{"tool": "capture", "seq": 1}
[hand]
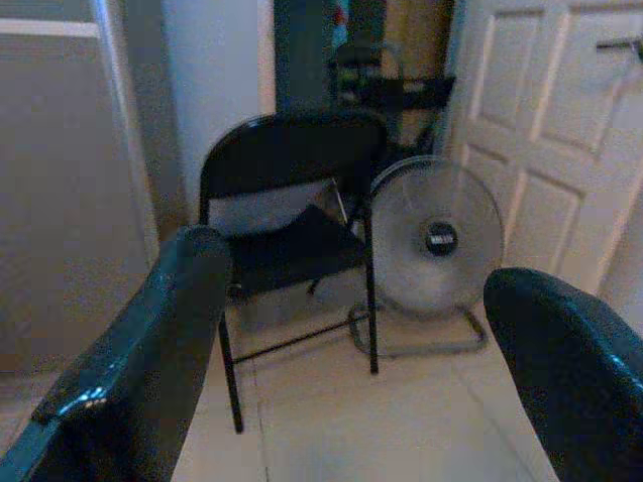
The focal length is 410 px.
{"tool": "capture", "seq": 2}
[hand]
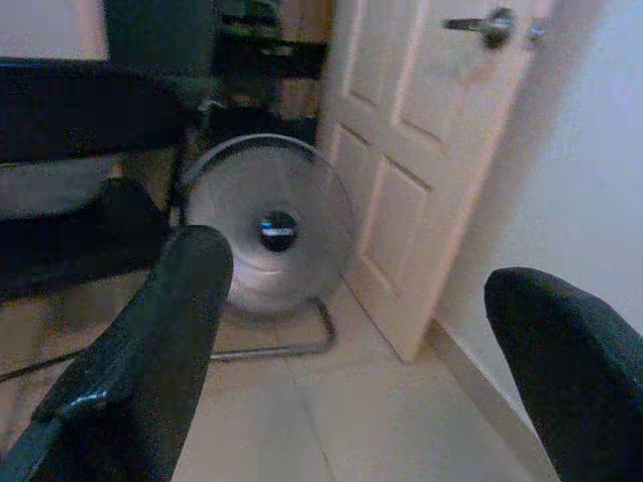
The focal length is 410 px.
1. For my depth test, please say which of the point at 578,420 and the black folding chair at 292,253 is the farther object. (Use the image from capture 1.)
The black folding chair at 292,253 sits farther back.
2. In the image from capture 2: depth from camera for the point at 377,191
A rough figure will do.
It's roughly 115cm from the lens.
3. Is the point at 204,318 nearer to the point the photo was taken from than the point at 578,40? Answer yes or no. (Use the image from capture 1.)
Yes
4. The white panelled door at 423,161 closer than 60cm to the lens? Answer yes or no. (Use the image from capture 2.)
No
